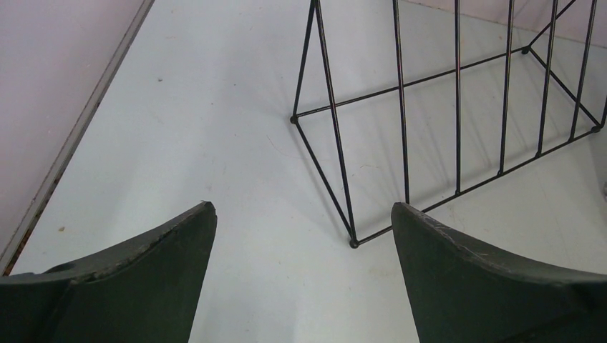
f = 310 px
Operator: distance camera pixel column 374, row 86
Answer in a sentence.
Robot: It's 50.5 cm away.
Operator: What's the depth of pixel column 497, row 68 in this frame? Tell me briefly.
Robot: 57.5 cm, roughly.
Operator: How far from the camera would you say pixel column 35, row 224 is? Answer in a sentence.
Robot: It's about 34.0 cm away.
Operator: Measure pixel column 497, row 68 to pixel column 55, row 249, straight line. Tell me briefly.
Robot: Close to 73.5 cm.
Operator: distance from pixel column 470, row 76 to pixel column 6, row 95? Tell me briefly.
Robot: Roughly 66.4 cm.
Operator: what is distance of pixel column 470, row 76 to the camera
Answer in a sentence.
Robot: Pixel column 470, row 76 sits about 55.5 cm away.
Operator: Looking at this photo, what's the depth of pixel column 6, row 95? Answer in a sentence.
Robot: The depth is 32.1 cm.
Operator: What's the camera depth reading for pixel column 55, row 249? Tell me briefly.
Robot: Approximately 33.2 cm.
